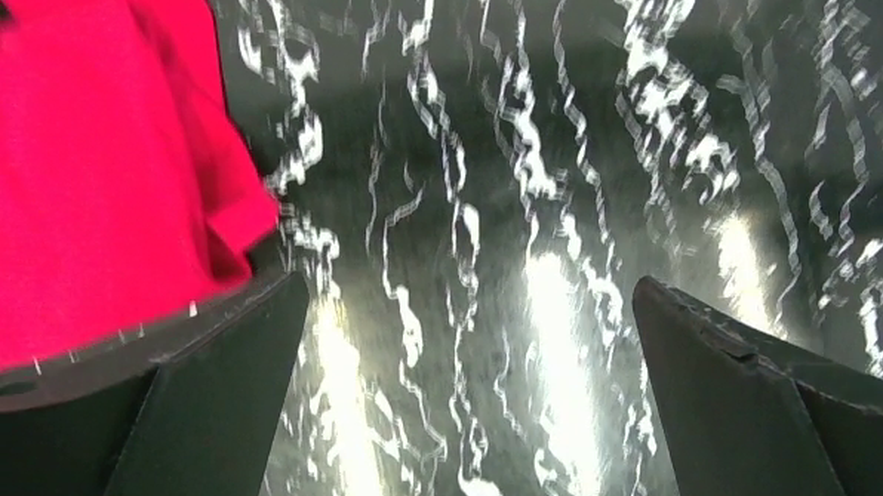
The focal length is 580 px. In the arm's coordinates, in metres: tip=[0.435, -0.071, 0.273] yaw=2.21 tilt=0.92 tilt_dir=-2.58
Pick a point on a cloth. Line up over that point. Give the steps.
Cloth: pixel (137, 203)
Going straight down, the gripper lands at: (434, 262)
Gap right in the picture ≈ -0.185 m
Gap up in the picture ≈ 0.034 m
Picture right, in the arm's axes = (cos(yaw), sin(yaw)) = (cos(2.21), sin(2.21)) = (-0.597, 0.803)
Picture up, in the arm's axes = (-sin(yaw), cos(yaw)) = (-0.803, -0.597)
Move = gap right × picture right + gap up × picture up = -0.185 × (-0.597, 0.803) + 0.034 × (-0.803, -0.597) = (0.083, -0.169) m
Target = tip + move = (0.435, -0.071) + (0.083, -0.169) = (0.518, -0.240) m
Distance to move = √(0.083² + (-0.169)²) = 0.188 m
Already lined up (within 0.02 m)? 0.188 ≥ 0.02, so no
